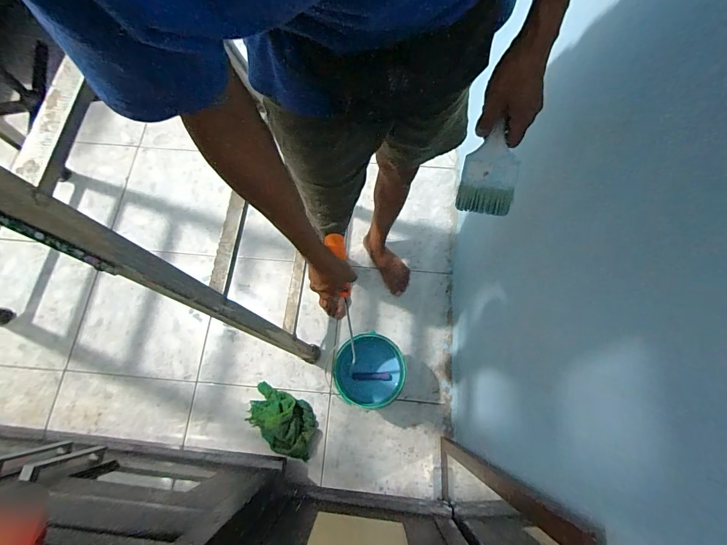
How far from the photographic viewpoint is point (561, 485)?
46.6 cm

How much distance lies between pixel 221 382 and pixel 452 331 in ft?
2.400

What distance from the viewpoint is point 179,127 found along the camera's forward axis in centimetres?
137.4

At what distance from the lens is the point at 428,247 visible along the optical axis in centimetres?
117.4

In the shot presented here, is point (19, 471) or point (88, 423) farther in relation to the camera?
point (88, 423)

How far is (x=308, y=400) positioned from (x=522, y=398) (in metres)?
0.633

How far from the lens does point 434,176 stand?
4.071ft

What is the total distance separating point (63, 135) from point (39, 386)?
1111 millimetres

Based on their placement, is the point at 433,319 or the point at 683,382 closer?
the point at 683,382

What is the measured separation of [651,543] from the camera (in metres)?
0.332

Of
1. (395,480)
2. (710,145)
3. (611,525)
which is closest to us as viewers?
(710,145)

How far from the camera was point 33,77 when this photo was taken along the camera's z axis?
4.527ft

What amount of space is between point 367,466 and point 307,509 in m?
0.252

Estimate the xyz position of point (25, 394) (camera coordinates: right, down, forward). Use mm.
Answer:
(-1031, 374, 1043)

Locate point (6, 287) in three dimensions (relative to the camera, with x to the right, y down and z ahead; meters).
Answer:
(-1.236, 0.053, 1.184)

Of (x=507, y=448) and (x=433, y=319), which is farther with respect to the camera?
(x=433, y=319)

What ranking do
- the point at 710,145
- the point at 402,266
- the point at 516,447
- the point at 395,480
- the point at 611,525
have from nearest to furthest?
the point at 710,145, the point at 611,525, the point at 516,447, the point at 395,480, the point at 402,266

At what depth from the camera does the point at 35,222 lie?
1.082ft

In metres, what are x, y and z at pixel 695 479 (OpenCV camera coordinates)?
(0.295, 0.184, 0.304)

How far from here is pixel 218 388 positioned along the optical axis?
1044mm

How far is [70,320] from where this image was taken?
3.681 feet

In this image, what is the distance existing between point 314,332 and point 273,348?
13.9 cm

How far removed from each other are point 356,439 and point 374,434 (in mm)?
55
